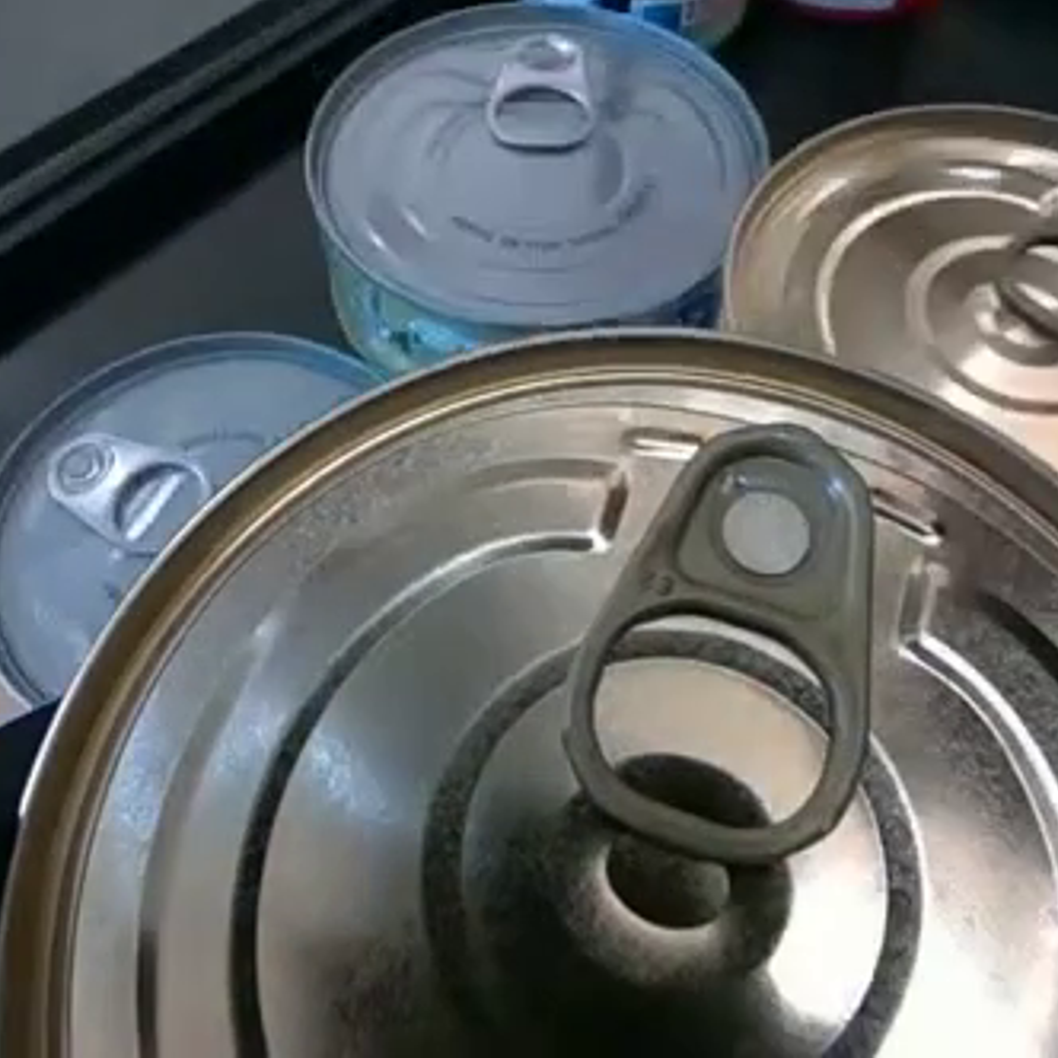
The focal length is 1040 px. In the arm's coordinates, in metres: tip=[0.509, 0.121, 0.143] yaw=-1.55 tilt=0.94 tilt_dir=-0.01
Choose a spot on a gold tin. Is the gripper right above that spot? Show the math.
Gold tin: pixel (677, 712)
Where the gripper would land: (620, 673)
Offset right in the image ≈ 0.001 m
Offset up in the image ≈ -0.014 m
Image right, in the arm's axes = (cos(yaw), sin(yaw)) = (cos(-1.55), sin(-1.55)) = (0.021, -1.000)
Image up, in the arm's axes = (-sin(yaw), cos(yaw)) = (1.000, 0.021)
Move = offset right · image right + offset up · image up = 0.001 · (0.021, -1.000) + (-0.014) · (1.000, 0.021) = (-0.014, -0.001) m
New position = tip + move = (0.509, 0.121) + (-0.014, -0.001) = (0.495, 0.120) m
Distance to move = √((-0.014)² + (-0.001)²) = 0.014 m
Lined up (within 0.02 m)? 0.014 < 0.02, so yes
